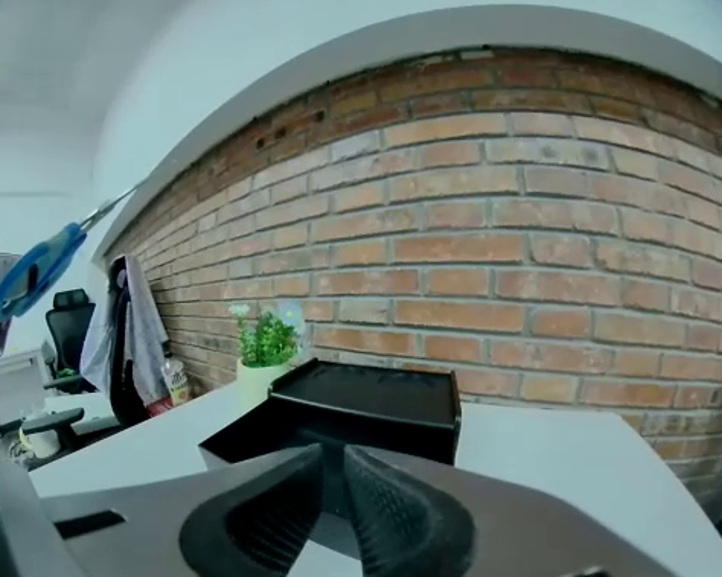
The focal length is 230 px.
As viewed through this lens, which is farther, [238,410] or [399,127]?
[399,127]

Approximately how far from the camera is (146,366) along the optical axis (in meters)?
0.689

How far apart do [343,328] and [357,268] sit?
0.134 m

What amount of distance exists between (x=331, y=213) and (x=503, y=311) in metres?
0.399

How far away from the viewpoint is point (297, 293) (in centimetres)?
54.8

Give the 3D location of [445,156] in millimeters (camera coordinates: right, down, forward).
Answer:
(164, -256, 418)

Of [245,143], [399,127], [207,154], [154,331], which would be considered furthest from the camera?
[154,331]

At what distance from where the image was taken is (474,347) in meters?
0.401

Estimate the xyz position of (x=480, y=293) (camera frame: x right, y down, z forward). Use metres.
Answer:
(0.216, 0.003, 0.399)

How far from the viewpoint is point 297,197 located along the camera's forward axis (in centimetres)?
54.5

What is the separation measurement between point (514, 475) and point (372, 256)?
0.434m

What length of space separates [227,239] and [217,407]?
1.682 feet

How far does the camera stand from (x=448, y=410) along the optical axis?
238 millimetres

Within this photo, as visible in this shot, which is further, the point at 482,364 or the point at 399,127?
the point at 399,127

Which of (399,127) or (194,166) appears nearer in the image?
(399,127)

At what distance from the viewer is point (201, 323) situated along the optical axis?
72.9cm

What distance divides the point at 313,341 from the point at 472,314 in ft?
1.168

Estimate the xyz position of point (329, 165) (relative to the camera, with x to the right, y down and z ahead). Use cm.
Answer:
(-6.6, -28.8, 51.0)

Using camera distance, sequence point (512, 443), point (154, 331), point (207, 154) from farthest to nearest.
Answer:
point (154, 331) > point (207, 154) > point (512, 443)

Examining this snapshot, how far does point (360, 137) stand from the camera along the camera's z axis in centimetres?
48.1

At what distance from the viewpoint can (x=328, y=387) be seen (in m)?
0.304

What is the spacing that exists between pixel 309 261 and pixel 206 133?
0.533 m

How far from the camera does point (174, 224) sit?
0.808 m
